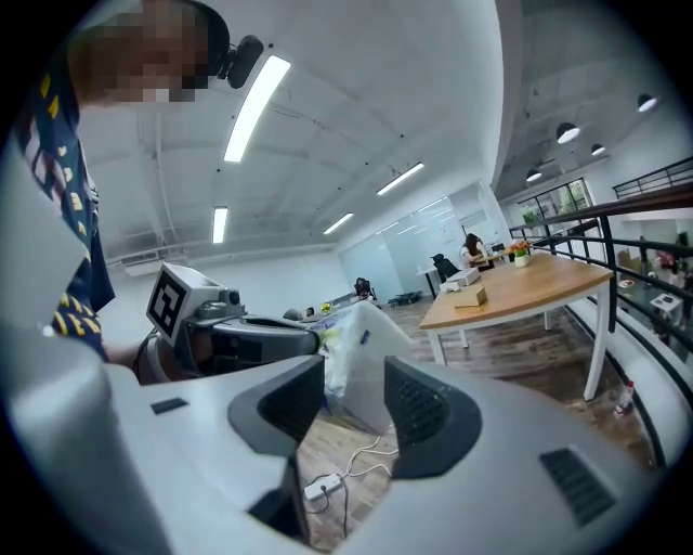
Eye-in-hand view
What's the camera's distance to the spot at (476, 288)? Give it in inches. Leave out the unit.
30.8

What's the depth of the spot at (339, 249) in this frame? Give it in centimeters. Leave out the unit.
623.6

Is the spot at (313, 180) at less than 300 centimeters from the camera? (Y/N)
N

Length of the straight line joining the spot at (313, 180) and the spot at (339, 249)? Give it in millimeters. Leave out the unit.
2948

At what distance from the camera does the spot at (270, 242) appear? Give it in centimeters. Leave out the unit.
462.8

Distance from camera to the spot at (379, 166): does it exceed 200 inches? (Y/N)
N

